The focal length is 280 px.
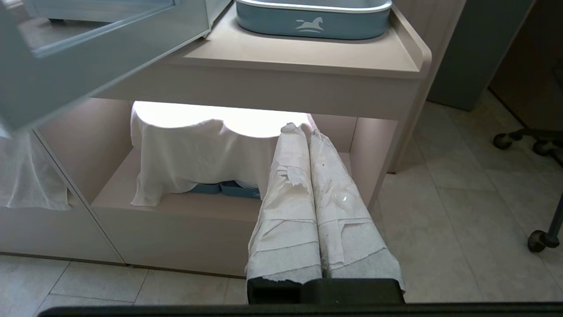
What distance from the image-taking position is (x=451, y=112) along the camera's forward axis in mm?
1936

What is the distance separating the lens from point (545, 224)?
1377 mm

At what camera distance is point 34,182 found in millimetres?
860

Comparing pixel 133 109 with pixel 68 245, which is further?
pixel 68 245

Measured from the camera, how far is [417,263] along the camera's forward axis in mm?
1200

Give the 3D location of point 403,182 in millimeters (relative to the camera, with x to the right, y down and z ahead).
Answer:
(631, 127, 1499)

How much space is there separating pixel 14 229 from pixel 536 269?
206.5cm

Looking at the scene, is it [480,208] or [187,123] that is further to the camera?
[480,208]

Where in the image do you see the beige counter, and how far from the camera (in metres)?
(308,57), 0.516 metres

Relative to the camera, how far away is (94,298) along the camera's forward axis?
1060 mm

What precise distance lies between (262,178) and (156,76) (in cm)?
37.3

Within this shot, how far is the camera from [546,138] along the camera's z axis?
1511mm

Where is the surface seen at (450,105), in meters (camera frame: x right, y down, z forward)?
(1.188, -0.378, 2.022)

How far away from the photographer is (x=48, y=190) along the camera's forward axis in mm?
864

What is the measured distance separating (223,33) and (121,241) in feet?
2.714

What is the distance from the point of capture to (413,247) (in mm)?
1250

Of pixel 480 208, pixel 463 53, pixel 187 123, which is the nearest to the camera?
pixel 187 123

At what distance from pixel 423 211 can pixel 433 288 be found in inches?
14.52
